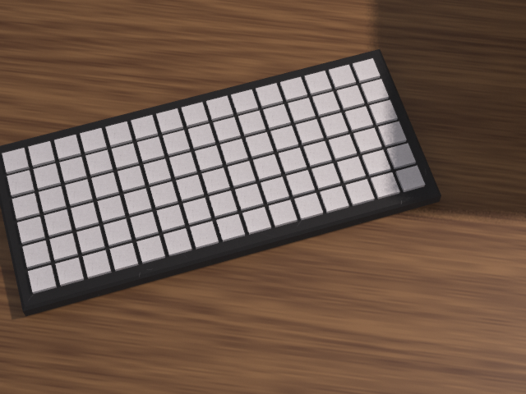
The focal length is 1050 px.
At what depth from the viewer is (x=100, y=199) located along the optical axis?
2.421ft

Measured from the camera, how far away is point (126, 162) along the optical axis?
29.44 inches

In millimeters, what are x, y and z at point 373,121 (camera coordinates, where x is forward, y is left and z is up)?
(766, -81, 55)

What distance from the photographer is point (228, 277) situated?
2.386ft

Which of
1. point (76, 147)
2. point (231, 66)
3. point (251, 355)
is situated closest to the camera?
point (251, 355)

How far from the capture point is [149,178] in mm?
742

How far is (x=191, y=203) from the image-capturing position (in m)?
0.733

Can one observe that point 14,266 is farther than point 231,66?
No

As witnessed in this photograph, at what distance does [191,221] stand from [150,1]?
0.671ft

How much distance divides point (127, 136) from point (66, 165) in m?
0.049

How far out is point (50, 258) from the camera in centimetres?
71.8

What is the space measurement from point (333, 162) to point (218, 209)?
0.091 metres

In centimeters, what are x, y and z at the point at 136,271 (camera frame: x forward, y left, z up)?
(71.4, 8.6, -5.1)

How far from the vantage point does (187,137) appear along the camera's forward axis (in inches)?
29.92

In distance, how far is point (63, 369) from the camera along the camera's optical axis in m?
0.698

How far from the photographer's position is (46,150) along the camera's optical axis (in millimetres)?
752

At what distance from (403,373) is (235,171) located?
7.23 inches

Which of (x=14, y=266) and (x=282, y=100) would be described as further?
(x=282, y=100)

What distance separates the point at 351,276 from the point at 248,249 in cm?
7.4

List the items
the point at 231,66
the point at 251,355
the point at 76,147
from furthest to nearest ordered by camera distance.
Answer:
the point at 231,66, the point at 76,147, the point at 251,355

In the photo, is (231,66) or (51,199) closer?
(51,199)

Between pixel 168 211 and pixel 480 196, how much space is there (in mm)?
224

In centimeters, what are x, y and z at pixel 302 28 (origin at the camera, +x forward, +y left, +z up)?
(81.9, -3.1, 13.2)
